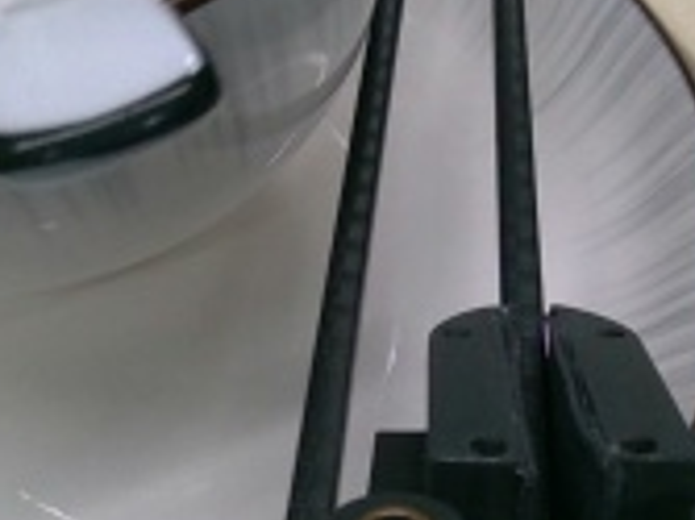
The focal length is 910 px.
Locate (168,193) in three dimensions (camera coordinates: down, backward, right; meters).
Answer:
(-0.008, -0.113, -0.021)

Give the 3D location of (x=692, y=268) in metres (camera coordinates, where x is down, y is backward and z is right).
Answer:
(0.001, -0.125, 0.049)

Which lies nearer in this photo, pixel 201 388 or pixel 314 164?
pixel 201 388

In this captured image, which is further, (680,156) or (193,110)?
(680,156)

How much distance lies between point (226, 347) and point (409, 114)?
0.189ft

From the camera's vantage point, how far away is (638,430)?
0.246ft

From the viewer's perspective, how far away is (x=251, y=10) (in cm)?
10.0

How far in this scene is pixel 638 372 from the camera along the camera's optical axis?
0.08 meters

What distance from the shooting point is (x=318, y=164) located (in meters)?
0.17

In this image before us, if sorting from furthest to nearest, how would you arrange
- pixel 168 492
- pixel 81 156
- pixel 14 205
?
1. pixel 168 492
2. pixel 14 205
3. pixel 81 156

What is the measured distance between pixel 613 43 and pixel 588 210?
0.03 meters

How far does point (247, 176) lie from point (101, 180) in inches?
0.73

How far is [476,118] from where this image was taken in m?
0.17

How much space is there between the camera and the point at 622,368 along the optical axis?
8.5 centimetres

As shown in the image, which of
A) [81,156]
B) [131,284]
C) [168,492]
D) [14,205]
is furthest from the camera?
[131,284]

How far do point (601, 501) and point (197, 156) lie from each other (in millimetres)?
63

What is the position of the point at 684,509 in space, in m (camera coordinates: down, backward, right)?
(0.021, -0.071, 0.028)

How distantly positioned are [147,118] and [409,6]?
129 millimetres

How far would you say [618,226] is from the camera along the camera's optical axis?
0.14 m

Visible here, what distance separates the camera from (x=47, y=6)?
0.07 metres

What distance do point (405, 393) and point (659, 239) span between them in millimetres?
46

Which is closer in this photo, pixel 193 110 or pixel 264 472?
pixel 193 110

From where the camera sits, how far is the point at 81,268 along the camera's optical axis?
0.12 m
